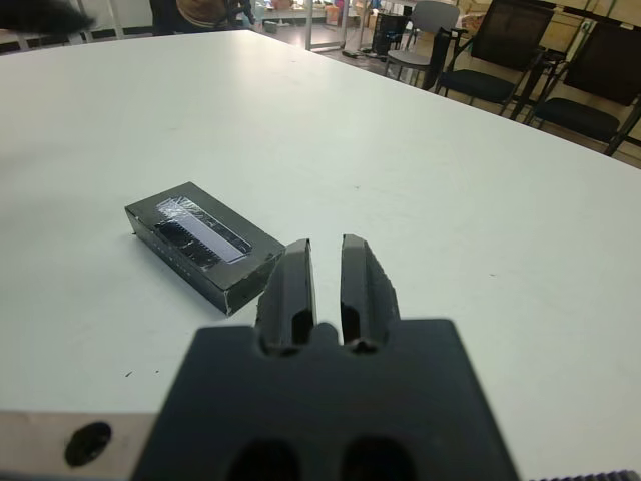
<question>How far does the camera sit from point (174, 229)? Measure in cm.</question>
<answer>about 21.1 cm</answer>
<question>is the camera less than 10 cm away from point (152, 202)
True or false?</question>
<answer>false</answer>
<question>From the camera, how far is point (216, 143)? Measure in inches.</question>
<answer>about 13.9 in</answer>
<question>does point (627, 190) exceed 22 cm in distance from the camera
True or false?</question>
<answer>true</answer>
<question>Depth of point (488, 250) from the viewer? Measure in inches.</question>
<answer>about 10.5 in</answer>
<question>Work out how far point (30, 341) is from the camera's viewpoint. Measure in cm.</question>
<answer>about 16.6 cm</answer>
